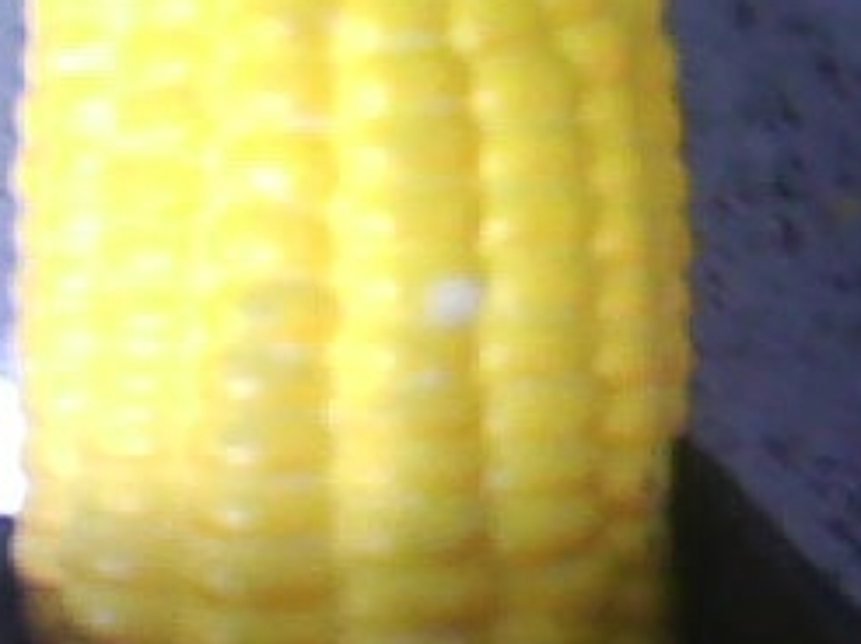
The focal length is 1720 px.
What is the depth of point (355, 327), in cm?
9.3
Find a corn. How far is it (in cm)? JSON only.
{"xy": [351, 176], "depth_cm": 9.5}
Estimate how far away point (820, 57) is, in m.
0.18
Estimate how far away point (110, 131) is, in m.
0.10
